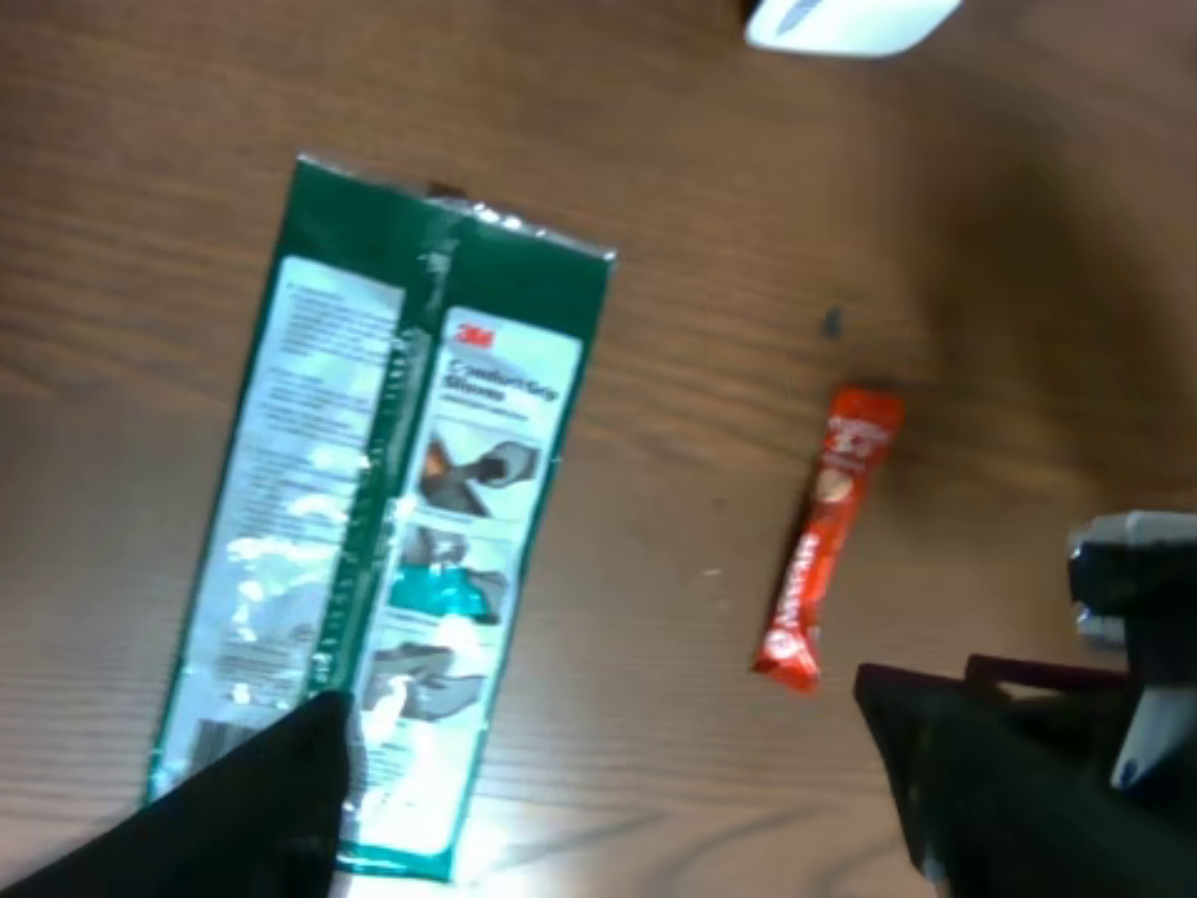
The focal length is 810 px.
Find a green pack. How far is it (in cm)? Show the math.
Location: (435, 300)
Endpoints: (221, 488), (525, 567)
Apparent size = √((525 − 221)² + (567 − 488)²) = 314 px
Real size ≈ 13.2 cm
Depth = focal length × real size / apparent size = 810 × 13.2 / 314 = 34.1 cm
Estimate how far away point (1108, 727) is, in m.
0.24
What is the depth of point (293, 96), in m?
0.33
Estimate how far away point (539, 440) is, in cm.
36.7
